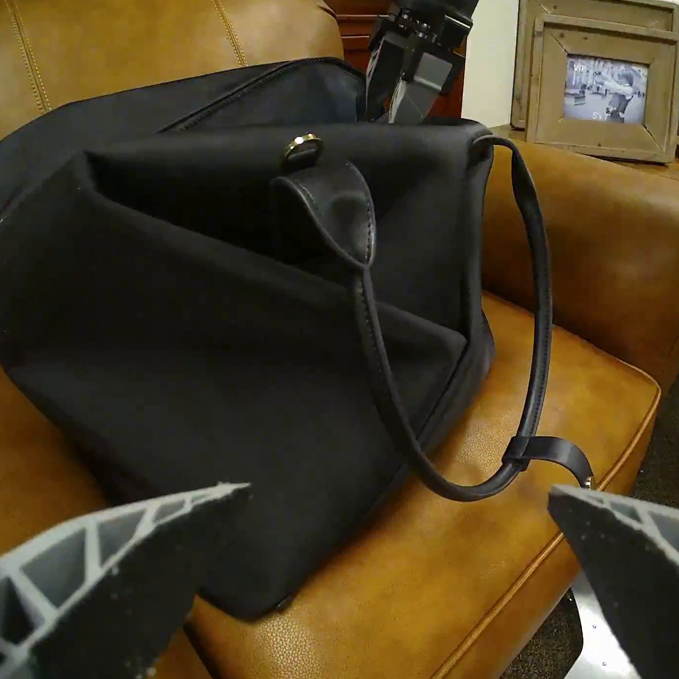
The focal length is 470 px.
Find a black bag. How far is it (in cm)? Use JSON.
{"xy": [199, 290], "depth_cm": 21.7}
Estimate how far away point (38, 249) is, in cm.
19.6
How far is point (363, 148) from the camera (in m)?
0.246
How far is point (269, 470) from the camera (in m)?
0.273
